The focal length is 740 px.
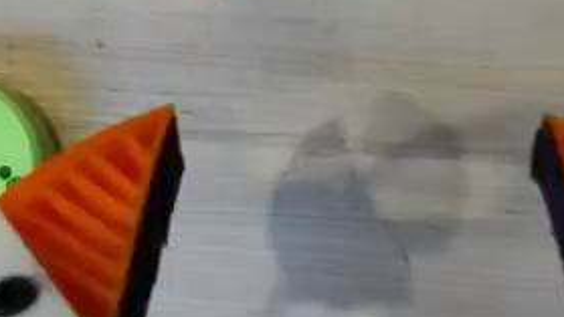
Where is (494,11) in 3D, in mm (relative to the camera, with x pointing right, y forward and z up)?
(97, 328, 68)

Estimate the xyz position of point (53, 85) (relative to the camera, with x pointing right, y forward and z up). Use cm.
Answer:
(-11.0, 36.8, 3.6)

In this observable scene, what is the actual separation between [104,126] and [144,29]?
50 millimetres

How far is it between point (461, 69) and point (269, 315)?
0.14 m

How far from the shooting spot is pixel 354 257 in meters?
0.34

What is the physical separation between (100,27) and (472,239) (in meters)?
0.20

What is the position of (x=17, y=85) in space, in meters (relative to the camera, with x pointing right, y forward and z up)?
(-0.128, 0.372, 0.036)

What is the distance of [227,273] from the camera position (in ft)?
1.15

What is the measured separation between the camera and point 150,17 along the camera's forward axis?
1.180ft

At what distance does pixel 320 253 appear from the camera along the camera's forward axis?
0.34 metres

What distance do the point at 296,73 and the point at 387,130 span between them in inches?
1.98

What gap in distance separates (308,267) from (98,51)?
14.5 centimetres

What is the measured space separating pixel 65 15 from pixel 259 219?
0.14m

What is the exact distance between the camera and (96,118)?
0.36 meters

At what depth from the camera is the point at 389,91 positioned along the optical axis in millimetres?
337

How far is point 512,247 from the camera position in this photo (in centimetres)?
32.5

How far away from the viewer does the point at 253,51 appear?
35.0 cm

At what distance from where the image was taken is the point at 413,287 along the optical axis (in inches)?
13.12
